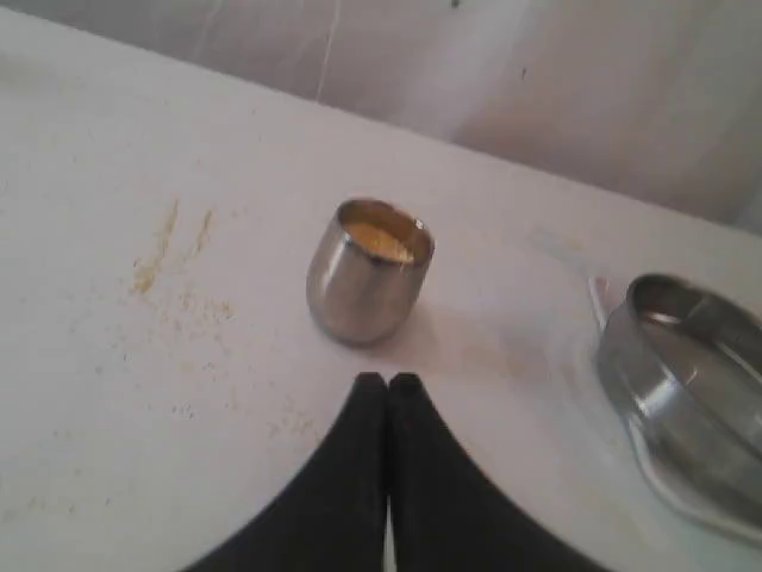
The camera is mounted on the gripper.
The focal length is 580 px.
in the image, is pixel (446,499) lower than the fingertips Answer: Yes.
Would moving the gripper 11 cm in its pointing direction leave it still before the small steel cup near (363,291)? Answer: Yes.
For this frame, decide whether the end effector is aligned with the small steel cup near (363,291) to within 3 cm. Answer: No.
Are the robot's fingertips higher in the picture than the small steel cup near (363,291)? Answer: No.
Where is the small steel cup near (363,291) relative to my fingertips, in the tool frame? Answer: 1.1 cm to the left, 6.8 cm down, 21.8 cm forward.
